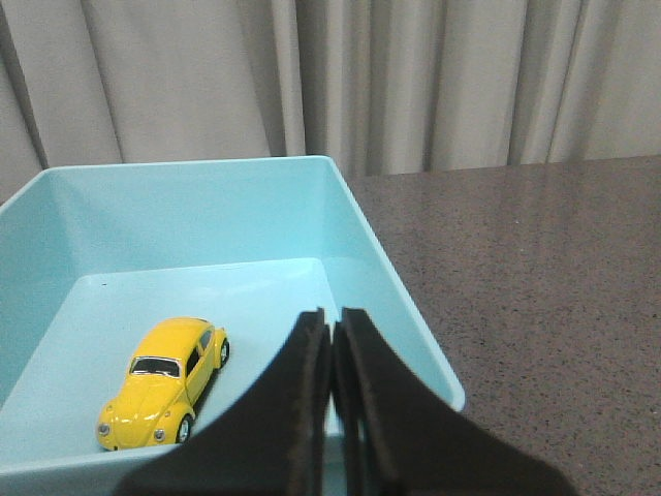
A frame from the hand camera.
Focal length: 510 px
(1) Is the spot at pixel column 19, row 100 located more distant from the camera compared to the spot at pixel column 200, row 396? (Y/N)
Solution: Y
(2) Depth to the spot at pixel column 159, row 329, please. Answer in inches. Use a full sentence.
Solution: Looking through the camera, the spot at pixel column 159, row 329 is about 12.4 in away.
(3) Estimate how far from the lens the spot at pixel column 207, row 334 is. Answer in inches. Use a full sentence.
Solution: Relative to the camera, the spot at pixel column 207, row 334 sits at a depth of 12.8 in.
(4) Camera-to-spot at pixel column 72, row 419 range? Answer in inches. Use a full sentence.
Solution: Measured from the camera, the spot at pixel column 72, row 419 is 11.8 in away.
